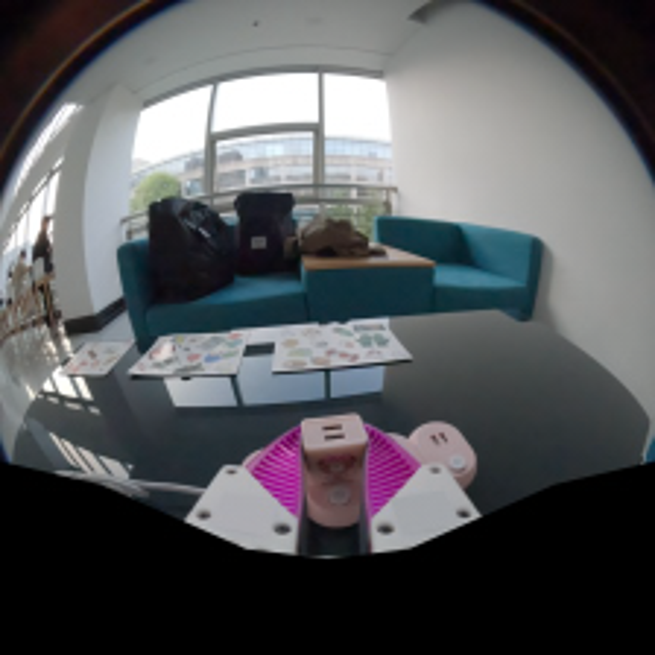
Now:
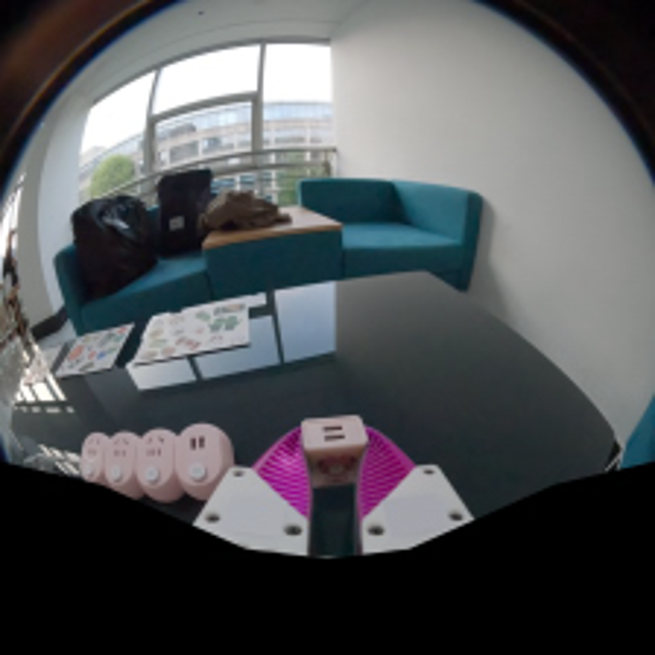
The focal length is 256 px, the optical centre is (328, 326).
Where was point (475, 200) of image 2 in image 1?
[537, 245]
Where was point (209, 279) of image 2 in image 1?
[306, 301]
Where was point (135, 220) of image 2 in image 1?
[216, 231]
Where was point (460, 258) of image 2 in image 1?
[524, 300]
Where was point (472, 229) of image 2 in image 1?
[534, 272]
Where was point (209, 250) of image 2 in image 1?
[308, 272]
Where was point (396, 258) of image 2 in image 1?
[476, 298]
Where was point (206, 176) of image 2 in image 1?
[288, 200]
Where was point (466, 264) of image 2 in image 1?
[528, 306]
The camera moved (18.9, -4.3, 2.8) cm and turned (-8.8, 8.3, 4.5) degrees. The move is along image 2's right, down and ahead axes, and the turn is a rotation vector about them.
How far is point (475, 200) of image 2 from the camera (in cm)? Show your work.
Match in image 1: (537, 245)
Lens distortion: too large to triangulate
Depth ~ 88.8 cm
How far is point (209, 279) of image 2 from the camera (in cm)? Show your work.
Match in image 1: (306, 301)
Lens distortion: too large to triangulate
Depth ~ 76.3 cm
